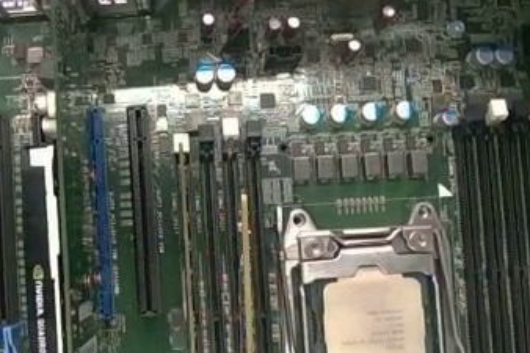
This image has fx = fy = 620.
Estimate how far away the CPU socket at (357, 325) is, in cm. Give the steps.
Real size ~ 7.6 cm
Edges: (284, 329), (456, 320)
Size in the image = sqrt((456 - 284)**2 + (329 - 320)**2) = 172 px
Distance = focal length * real size / size in the image = 620 * 7.6 / 172 = 27.4 cm
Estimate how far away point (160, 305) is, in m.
0.271
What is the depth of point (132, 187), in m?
0.272
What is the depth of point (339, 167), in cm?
27.7
